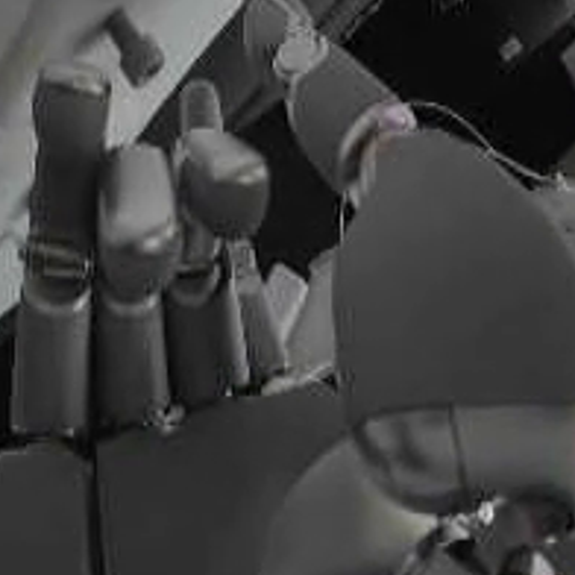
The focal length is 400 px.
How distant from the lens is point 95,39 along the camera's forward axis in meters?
0.11

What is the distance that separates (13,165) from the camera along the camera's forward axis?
128 millimetres

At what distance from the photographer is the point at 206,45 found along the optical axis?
22.7 cm

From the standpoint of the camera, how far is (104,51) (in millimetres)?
119

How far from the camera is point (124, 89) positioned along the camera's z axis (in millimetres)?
166

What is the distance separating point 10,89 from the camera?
9.2cm

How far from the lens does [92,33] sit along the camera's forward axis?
104 mm
